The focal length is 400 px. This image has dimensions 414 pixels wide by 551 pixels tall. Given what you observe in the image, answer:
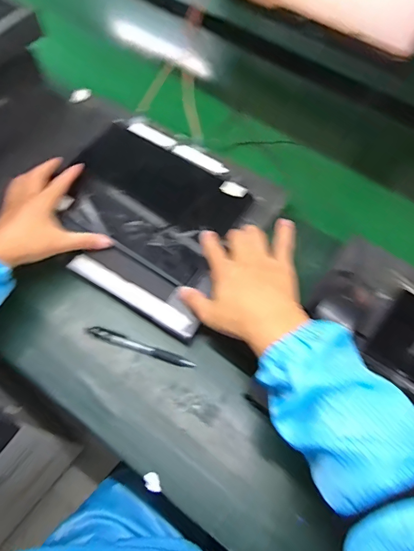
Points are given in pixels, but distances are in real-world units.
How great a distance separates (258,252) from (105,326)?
0.683ft

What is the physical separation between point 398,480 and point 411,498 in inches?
0.50

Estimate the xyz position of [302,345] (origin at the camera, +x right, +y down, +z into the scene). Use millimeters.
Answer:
(84, 62, 351)

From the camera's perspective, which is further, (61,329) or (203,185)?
(203,185)

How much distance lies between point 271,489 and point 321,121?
0.67 m

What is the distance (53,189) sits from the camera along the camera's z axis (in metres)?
0.51

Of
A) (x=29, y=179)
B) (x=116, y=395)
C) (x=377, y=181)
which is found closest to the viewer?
(x=116, y=395)

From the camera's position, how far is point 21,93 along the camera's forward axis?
560mm

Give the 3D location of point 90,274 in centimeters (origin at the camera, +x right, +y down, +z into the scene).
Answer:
(-14.7, -0.2, 50.2)

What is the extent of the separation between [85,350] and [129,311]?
0.07 metres

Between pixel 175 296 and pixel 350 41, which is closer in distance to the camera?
pixel 175 296

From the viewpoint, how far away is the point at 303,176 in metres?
0.86

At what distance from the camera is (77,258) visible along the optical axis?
1.655 ft

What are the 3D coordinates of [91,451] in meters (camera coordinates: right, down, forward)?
(-0.281, 0.428, 0.969)

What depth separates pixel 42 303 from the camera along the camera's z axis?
19.41 inches

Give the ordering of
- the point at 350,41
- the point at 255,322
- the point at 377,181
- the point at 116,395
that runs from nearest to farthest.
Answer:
the point at 255,322 → the point at 116,395 → the point at 350,41 → the point at 377,181

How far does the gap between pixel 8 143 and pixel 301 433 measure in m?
0.55

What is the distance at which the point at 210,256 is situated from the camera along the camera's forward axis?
18.73 inches

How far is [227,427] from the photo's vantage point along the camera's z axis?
0.45 m

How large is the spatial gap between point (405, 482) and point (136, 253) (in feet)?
1.20

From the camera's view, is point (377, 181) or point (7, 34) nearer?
point (7, 34)

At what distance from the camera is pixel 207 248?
48.3cm

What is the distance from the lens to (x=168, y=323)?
47.9 centimetres
